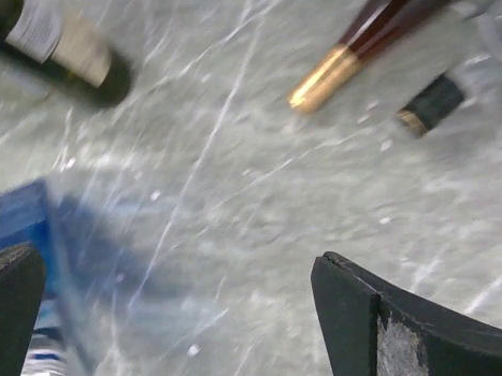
1. Which way, right or left, should you tell someone standing behind the camera and facing the same way to turn so the black cap near 439,99 is straight ahead?
1: left 2: right
2: right
2. Would someone who claims the black cap near 439,99 lies right of the image centre be mistaken?
1: no 2: yes
1: no
